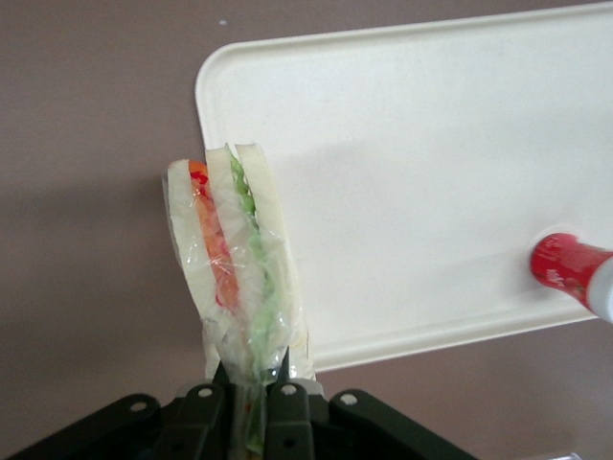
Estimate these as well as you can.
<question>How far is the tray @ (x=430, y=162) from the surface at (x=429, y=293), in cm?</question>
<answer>~11.6 centimeters</answer>
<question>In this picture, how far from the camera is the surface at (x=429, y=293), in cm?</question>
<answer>Depth: 33.3 centimeters.</answer>
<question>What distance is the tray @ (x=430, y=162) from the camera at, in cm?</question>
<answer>Roughly 30.2 centimeters.</answer>
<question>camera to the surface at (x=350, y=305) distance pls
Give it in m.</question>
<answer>Its depth is about 0.325 meters.</answer>
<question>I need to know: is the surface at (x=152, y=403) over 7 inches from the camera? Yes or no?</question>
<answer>No</answer>
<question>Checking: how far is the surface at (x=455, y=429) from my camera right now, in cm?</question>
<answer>Approximately 37.9 centimeters.</answer>
